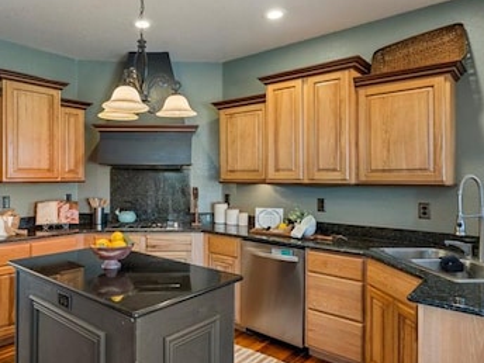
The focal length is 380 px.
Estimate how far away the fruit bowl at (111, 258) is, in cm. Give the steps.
Edges: (92, 250), (132, 248)
Actual size ≈ 21.6 cm
Size in the image = sqrt((132 - 92)^2 + (250 - 248)^2) = 40 px
Distance from the camera = focal length * actual size / size in the image = 380 * 21.6 / 40 = 205.2 cm
